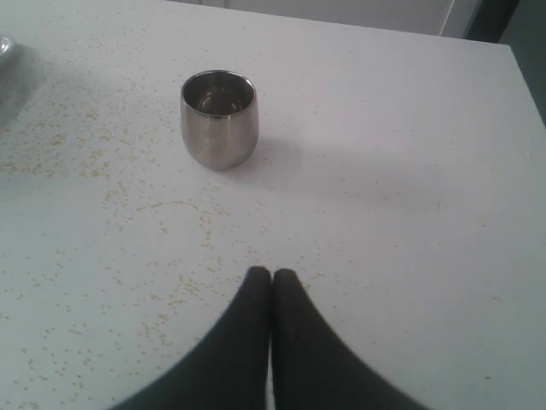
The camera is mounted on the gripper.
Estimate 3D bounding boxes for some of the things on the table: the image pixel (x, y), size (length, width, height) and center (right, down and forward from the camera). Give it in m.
- stainless steel cup: [219, 121]; [0.068, 0.068, 0.078]; [-0.050, -0.077, 0.404] m

